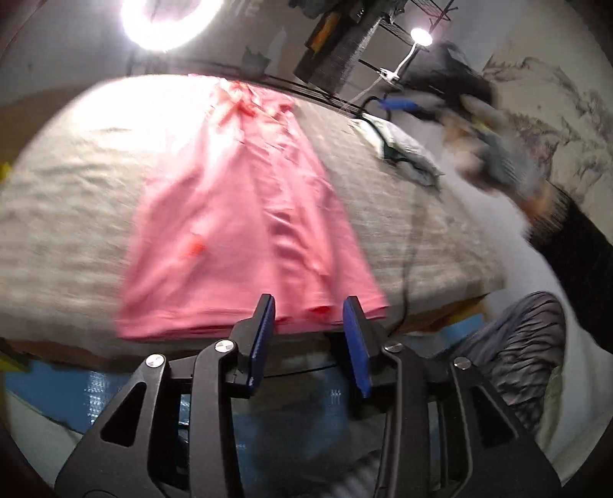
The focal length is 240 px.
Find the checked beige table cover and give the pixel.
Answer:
[72, 207]

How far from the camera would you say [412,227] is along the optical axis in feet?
1.205

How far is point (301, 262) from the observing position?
0.717ft

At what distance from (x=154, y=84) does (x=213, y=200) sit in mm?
454

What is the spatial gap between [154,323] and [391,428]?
0.152 m

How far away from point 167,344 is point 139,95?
482mm

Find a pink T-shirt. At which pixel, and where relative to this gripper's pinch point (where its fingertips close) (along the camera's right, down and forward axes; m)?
(245, 214), offset (-0.060, -0.065, 0.093)

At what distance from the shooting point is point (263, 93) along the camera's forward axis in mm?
488

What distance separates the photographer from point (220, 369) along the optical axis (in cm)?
6.2

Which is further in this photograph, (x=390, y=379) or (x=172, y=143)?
(x=172, y=143)

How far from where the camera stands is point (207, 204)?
0.695 feet

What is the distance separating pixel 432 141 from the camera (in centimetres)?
125.3

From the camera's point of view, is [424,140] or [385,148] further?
[424,140]

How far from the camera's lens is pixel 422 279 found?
288mm

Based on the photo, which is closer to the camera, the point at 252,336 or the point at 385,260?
the point at 252,336

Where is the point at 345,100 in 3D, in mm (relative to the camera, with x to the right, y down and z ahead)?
(280, -1051, 1469)

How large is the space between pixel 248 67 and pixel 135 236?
1091 millimetres

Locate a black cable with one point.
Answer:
(408, 245)

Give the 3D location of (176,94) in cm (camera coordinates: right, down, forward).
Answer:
(-26.9, -30.8, 35.7)

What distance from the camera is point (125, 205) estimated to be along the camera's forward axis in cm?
18.0
